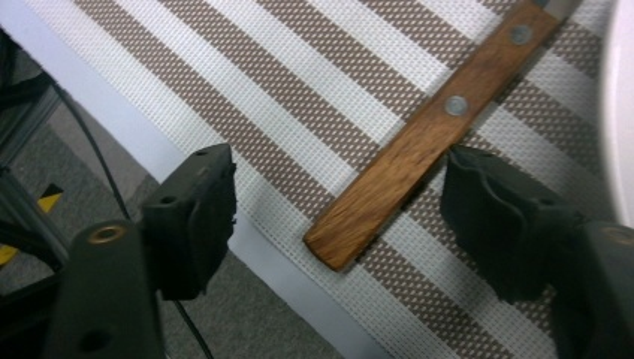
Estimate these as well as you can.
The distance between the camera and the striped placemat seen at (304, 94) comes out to 11 centimetres.
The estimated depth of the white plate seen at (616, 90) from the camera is 6 centimetres.
